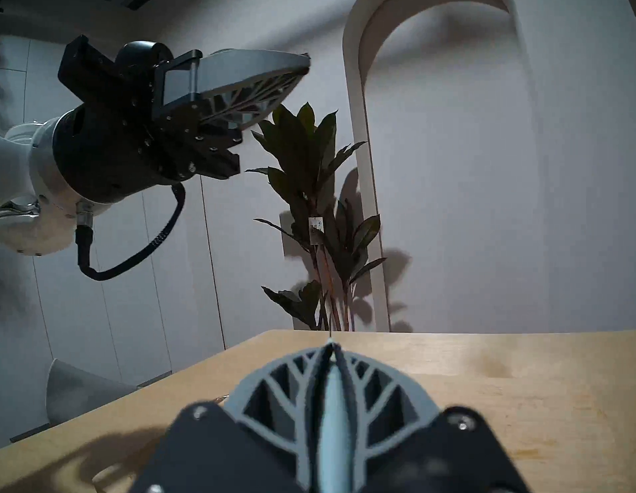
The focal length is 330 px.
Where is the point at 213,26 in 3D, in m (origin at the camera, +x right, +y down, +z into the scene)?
(-0.683, -1.420, 1.983)

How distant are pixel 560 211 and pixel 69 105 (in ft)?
9.349

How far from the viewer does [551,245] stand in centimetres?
117.3

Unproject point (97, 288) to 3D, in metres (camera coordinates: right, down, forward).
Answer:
(-1.476, 0.273, 2.060)

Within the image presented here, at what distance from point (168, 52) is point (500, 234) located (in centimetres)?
153.8

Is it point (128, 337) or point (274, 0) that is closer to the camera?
point (274, 0)

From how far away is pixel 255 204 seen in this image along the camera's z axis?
2130 mm

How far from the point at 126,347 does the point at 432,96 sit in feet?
8.142

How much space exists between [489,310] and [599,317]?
47.6 centimetres

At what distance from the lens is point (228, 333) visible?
7.737 feet

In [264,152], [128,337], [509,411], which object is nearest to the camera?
[509,411]

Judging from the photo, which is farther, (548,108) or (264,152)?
(264,152)

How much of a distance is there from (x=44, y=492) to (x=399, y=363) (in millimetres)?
400

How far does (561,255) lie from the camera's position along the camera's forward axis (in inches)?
45.46

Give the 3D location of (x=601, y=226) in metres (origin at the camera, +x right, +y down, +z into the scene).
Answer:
(1.070, -0.086, 1.070)

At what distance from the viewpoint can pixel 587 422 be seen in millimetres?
195

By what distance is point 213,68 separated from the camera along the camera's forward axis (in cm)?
17.4

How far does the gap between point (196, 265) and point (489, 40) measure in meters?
2.242

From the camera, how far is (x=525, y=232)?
137.5 cm

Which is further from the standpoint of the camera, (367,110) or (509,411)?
(367,110)

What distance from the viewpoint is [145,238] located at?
2.402 m

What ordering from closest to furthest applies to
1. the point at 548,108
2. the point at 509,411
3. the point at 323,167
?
1. the point at 509,411
2. the point at 548,108
3. the point at 323,167

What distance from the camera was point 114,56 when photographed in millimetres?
2259
